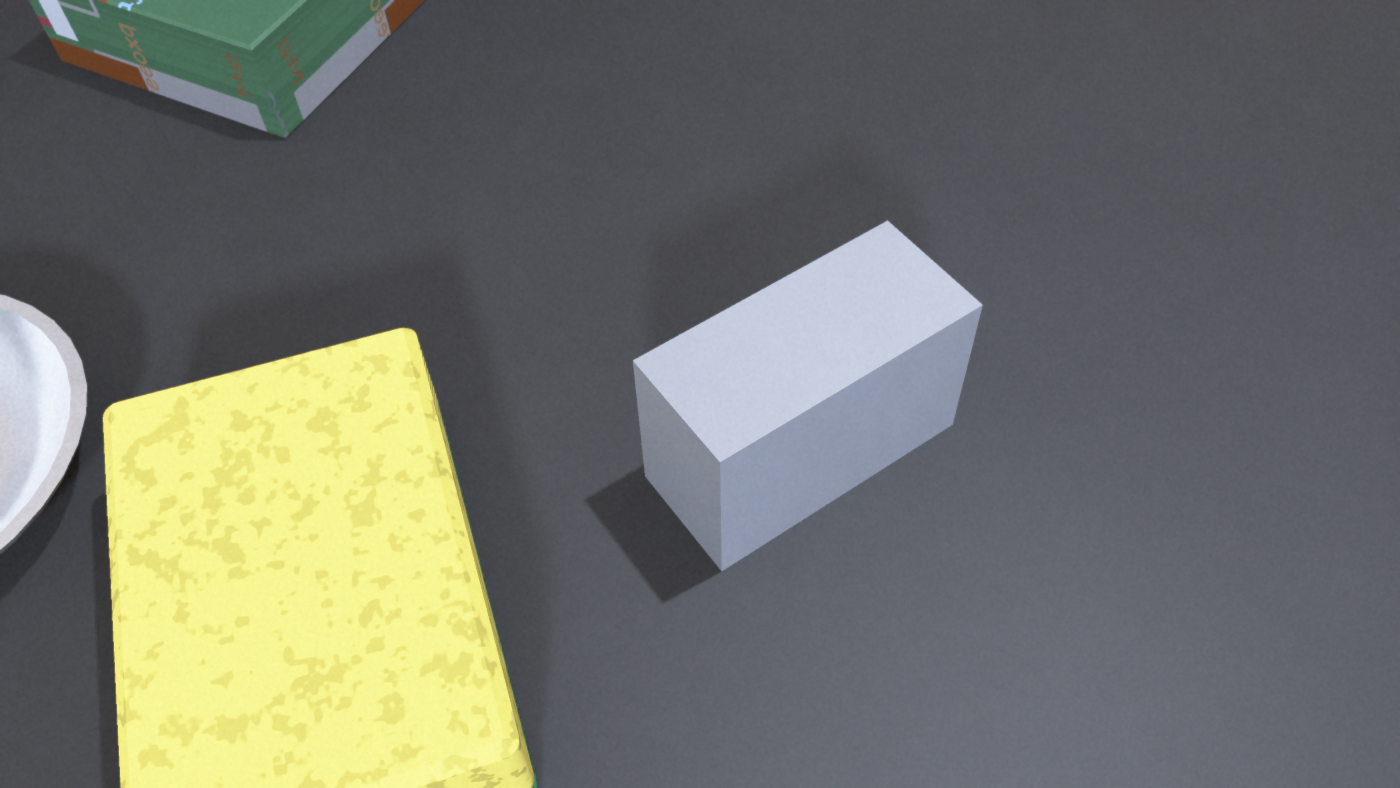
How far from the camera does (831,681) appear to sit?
0.680ft

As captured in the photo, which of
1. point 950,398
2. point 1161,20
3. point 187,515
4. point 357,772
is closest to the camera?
point 357,772

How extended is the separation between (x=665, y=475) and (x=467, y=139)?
0.116 m

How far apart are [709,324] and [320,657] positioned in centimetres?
8.3

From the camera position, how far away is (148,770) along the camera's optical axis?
0.568 feet

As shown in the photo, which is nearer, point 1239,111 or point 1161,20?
point 1239,111

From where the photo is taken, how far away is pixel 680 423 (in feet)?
0.654

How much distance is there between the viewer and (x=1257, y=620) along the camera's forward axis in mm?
212

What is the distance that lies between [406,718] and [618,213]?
0.445 ft

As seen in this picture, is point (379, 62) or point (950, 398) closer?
point (950, 398)

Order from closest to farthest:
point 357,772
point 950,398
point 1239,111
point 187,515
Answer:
point 357,772
point 187,515
point 950,398
point 1239,111

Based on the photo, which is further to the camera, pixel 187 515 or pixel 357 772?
pixel 187 515

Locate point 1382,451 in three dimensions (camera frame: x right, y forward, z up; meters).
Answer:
(0.132, 0.233, -0.011)

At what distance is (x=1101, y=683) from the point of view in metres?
0.206

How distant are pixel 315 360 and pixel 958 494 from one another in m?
0.122

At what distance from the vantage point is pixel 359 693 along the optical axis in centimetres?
17.9

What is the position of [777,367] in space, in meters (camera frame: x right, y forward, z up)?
(0.013, 0.203, 0.004)

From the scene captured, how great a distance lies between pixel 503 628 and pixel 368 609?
0.107 ft

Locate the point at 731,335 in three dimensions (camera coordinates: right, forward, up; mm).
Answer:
(5, 207, 10)

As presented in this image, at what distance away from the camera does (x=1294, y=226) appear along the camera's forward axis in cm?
26.9

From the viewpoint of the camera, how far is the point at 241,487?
0.662ft

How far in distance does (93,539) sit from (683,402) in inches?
4.65

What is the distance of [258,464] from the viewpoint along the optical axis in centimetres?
20.5
